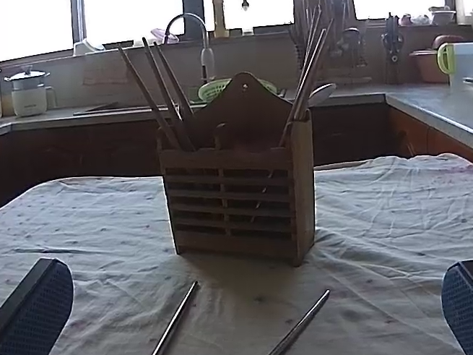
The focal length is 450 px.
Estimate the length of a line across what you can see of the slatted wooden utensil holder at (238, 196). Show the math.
True size ≈ 17.8 cm
Opposite edges: (232, 80), (239, 255)
Size in pixels = √((239 − 232)² + (255 − 80)²) = 175 px
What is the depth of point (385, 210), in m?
0.51
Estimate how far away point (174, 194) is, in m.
0.43
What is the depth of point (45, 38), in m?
2.15
